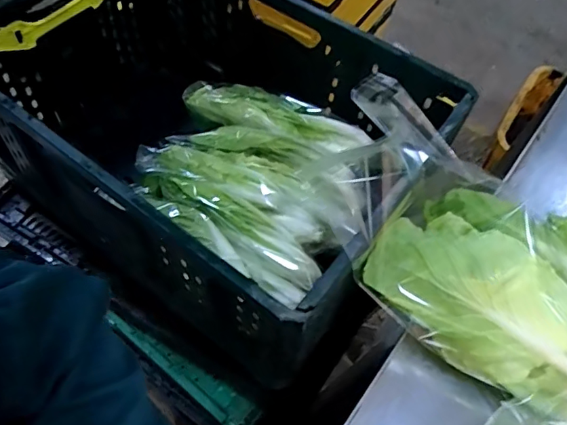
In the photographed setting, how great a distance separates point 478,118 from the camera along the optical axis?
72.20 inches

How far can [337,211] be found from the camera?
701 mm

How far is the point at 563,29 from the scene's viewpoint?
2.231 metres

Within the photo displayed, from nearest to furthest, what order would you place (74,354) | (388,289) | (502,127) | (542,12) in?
1. (74,354)
2. (388,289)
3. (502,127)
4. (542,12)

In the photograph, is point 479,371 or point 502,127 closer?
point 479,371

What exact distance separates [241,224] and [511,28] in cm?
199.1

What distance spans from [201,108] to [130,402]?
1.740ft

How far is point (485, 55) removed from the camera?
6.760 feet

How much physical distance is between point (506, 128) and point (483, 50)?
74.9 centimetres

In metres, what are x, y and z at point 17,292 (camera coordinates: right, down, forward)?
(-0.158, 0.048, 0.289)

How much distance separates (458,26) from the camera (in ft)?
6.872

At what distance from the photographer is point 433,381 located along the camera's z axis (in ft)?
1.859

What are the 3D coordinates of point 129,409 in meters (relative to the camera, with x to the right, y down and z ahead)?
(-0.102, 0.130, 0.327)

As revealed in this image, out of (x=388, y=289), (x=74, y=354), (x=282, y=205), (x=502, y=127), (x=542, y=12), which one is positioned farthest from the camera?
(x=542, y=12)

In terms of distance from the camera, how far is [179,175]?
0.681m

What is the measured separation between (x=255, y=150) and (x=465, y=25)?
68.96 inches

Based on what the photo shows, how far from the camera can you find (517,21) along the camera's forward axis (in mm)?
2180

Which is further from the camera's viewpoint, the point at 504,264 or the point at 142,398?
the point at 504,264

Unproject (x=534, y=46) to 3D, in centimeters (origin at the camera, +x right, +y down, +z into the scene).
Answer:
(103.2, -69.0, 212.3)

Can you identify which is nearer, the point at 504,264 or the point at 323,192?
the point at 504,264

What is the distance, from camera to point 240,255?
2.151 ft

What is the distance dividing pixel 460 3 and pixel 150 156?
76.20 inches

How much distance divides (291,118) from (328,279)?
351 millimetres
